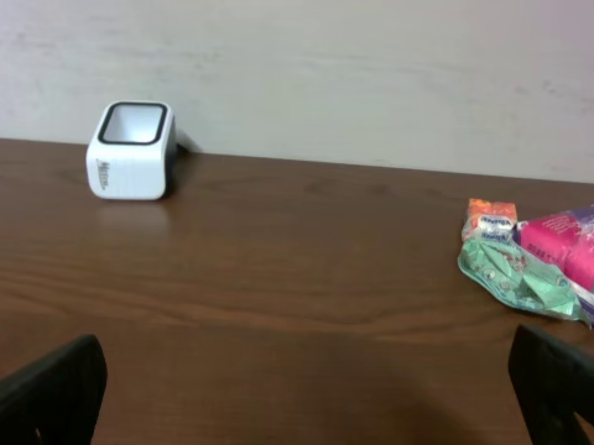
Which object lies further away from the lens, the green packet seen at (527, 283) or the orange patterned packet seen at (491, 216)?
orange patterned packet
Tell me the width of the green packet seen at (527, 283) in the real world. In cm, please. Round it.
5
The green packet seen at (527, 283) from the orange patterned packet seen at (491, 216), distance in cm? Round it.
12
